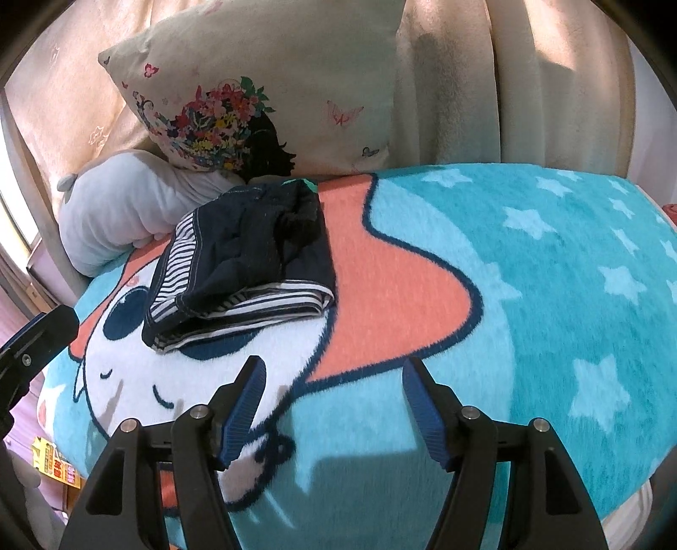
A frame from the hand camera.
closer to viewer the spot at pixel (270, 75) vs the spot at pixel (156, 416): spot at pixel (156, 416)
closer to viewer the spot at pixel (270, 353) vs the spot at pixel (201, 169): spot at pixel (270, 353)
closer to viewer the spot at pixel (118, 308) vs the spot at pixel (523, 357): spot at pixel (523, 357)
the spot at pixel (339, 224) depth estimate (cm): 24.5
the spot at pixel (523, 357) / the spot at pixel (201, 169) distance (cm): 39.4
